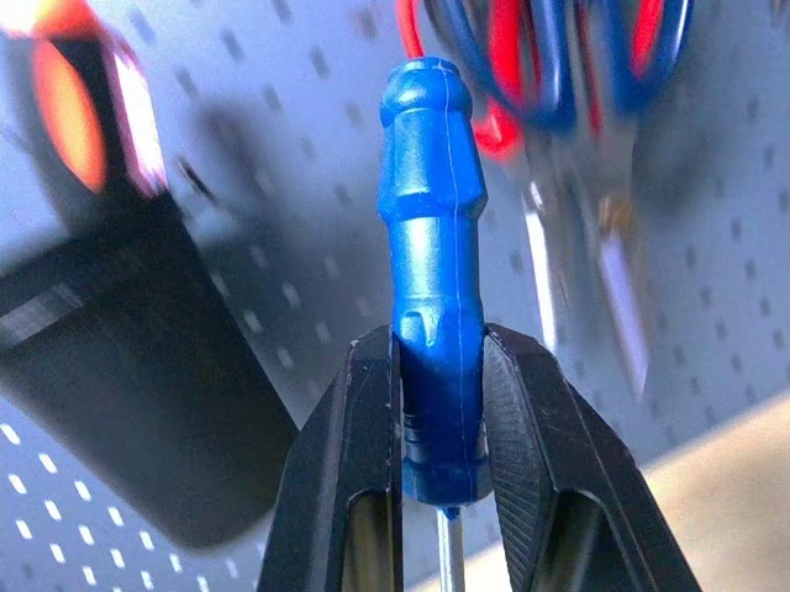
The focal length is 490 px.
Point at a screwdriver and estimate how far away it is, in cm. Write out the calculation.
Pixel: (431, 270)
Endpoints: (430, 58), (436, 506)
Size in the image = √((436 - 430)² + (506 - 58)²) = 448 px
Real size ≈ 9.3 cm
Depth = focal length × real size / size in the image = 490 × 9.3 / 448 = 10.2 cm
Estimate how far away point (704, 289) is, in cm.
24.3
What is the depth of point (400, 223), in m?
0.10
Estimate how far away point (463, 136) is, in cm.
10.2
